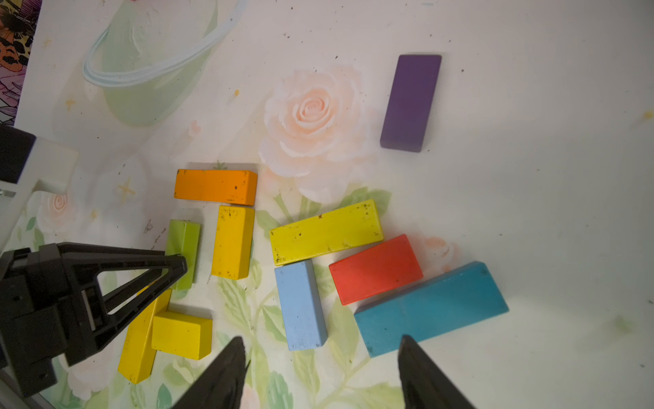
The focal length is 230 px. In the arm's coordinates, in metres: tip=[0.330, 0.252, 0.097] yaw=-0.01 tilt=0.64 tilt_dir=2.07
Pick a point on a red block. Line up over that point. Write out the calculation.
Red block: pixel (374, 269)
Going straight down, the gripper lands at: (357, 296)
Gap right in the picture ≈ 0.013 m
Gap up in the picture ≈ 0.019 m
Picture right, in the arm's axes = (cos(yaw), sin(yaw)) = (cos(-0.01), sin(-0.01)) = (1.000, -0.010)
Picture up, in the arm's axes = (-sin(yaw), cos(yaw)) = (0.010, 1.000)
Move = gap right * picture right + gap up * picture up = 0.013 * (1.000, -0.010) + 0.019 * (0.010, 1.000) = (0.013, 0.019) m
New position = tip + move = (0.330, 0.252) + (0.013, 0.019) = (0.343, 0.271) m
Distance to move = sqrt(0.013^2 + 0.019^2) = 0.023 m
Already lined up (within 0.02 m)? 0.023 >= 0.02, so no
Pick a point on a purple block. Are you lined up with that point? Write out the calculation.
Purple block: pixel (410, 103)
Going straight down, the gripper lands at: (357, 296)
Gap right in the picture ≈ 0.039 m
Gap up in the picture ≈ 0.127 m
Picture right, in the arm's axes = (cos(yaw), sin(yaw)) = (cos(-0.01), sin(-0.01)) = (1.000, -0.010)
Picture up, in the arm's axes = (-sin(yaw), cos(yaw)) = (0.010, 1.000)
Move = gap right * picture right + gap up * picture up = 0.039 * (1.000, -0.010) + 0.127 * (0.010, 1.000) = (0.040, 0.127) m
New position = tip + move = (0.330, 0.252) + (0.040, 0.127) = (0.370, 0.379) m
Distance to move = sqrt(0.040^2 + 0.127^2) = 0.133 m
Lined up (within 0.02 m)? 0.133 >= 0.02, so no
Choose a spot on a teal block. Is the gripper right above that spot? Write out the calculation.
Teal block: pixel (431, 305)
Going straight down, the gripper lands at: (357, 296)
Gap right in the picture ≈ 0.048 m
Gap up in the picture ≈ -0.001 m
Picture right, in the arm's axes = (cos(yaw), sin(yaw)) = (cos(-0.01), sin(-0.01)) = (1.000, -0.010)
Picture up, in the arm's axes = (-sin(yaw), cos(yaw)) = (0.010, 1.000)
Move = gap right * picture right + gap up * picture up = 0.048 * (1.000, -0.010) + (-0.001) * (0.010, 1.000) = (0.048, -0.001) m
New position = tip + move = (0.330, 0.252) + (0.048, -0.001) = (0.378, 0.251) m
Distance to move = sqrt(0.048^2 + (-0.001)^2) = 0.048 m
Lined up (within 0.02 m)? 0.048 >= 0.02, so no
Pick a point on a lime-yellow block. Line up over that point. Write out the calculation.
Lime-yellow block: pixel (326, 231)
Going straight down, the gripper lands at: (357, 296)
Gap right in the picture ≈ -0.023 m
Gap up in the picture ≈ 0.044 m
Picture right, in the arm's axes = (cos(yaw), sin(yaw)) = (cos(-0.01), sin(-0.01)) = (1.000, -0.010)
Picture up, in the arm's axes = (-sin(yaw), cos(yaw)) = (0.010, 1.000)
Move = gap right * picture right + gap up * picture up = -0.023 * (1.000, -0.010) + 0.044 * (0.010, 1.000) = (-0.023, 0.044) m
New position = tip + move = (0.330, 0.252) + (-0.023, 0.044) = (0.307, 0.296) m
Distance to move = sqrt((-0.023)^2 + 0.044^2) = 0.050 m
Already lined up (within 0.02 m)? 0.050 >= 0.02, so no
